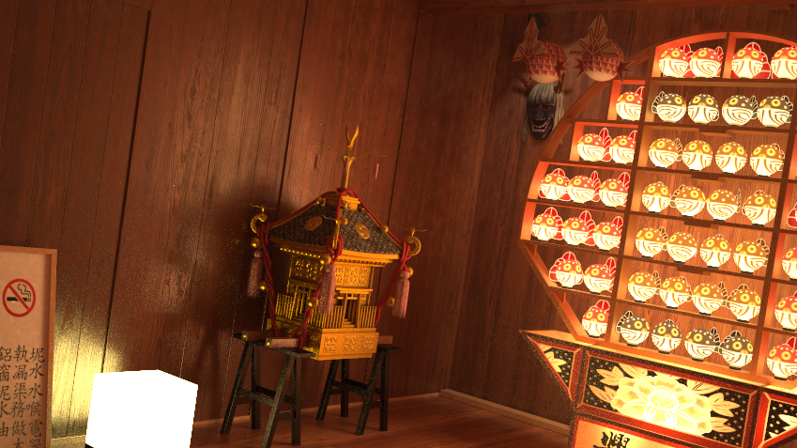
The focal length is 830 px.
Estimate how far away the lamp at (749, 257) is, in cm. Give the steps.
Edge pixels: (733, 255), (768, 255)
Actual size ≈ 16.0 cm
Size in pixels = 768 − 733 = 35 px
Depth = focal length × actual size ÷ size in pixels = 830 × 16.0 ÷ 35 = 379.4 cm
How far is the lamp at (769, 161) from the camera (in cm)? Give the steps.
Edge pixels: (749, 159), (783, 159)
Actual size ≈ 15.4 cm
Size in pixels = 783 − 749 = 34 px
Depth = focal length × actual size ÷ size in pixels = 830 × 15.4 ÷ 34 = 375.9 cm
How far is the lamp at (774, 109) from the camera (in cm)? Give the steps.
Edge pixels: (757, 109), (792, 109)
Actual size ≈ 16.0 cm
Size in pixels = 792 − 757 = 35 px
Depth = focal length × actual size ÷ size in pixels = 830 × 16.0 ÷ 35 = 379.4 cm
